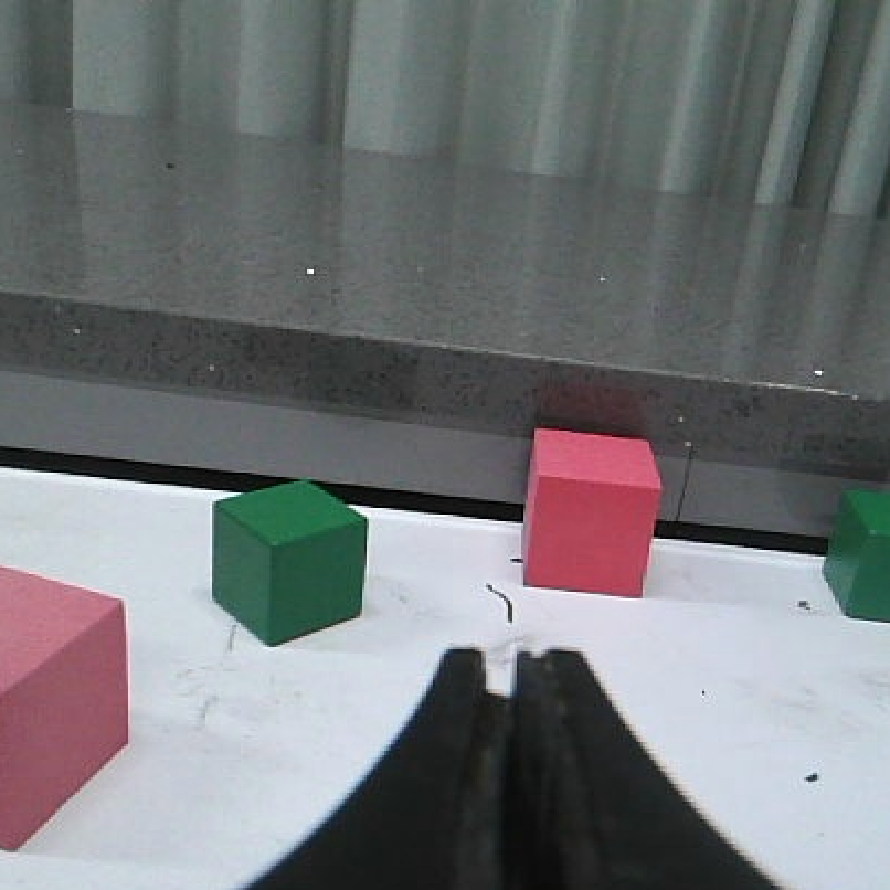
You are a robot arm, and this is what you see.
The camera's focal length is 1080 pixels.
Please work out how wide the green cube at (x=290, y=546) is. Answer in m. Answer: 0.064
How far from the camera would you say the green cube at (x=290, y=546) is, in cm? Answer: 44.4
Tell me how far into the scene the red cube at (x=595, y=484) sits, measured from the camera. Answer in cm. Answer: 50.5
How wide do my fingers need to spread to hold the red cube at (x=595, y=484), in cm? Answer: 6.2
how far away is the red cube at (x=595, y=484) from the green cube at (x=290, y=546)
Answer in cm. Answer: 14.5
